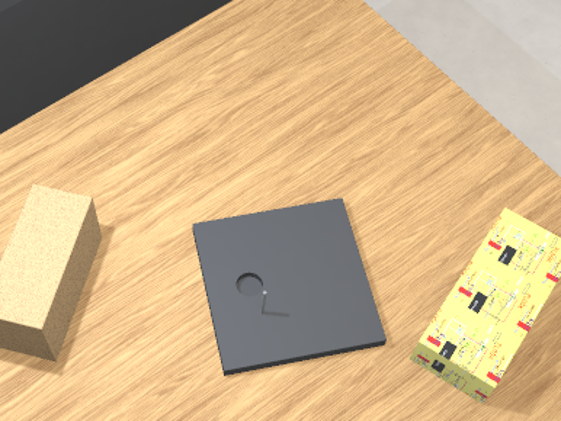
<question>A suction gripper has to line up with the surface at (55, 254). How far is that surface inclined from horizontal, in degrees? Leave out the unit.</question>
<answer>0</answer>
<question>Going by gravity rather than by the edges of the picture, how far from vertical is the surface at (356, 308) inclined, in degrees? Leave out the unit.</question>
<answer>90</answer>
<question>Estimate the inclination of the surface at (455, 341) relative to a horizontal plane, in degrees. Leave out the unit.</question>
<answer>0</answer>
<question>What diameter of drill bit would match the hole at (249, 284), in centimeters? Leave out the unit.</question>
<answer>3</answer>
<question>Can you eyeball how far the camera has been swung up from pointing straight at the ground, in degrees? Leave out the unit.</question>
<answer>31</answer>
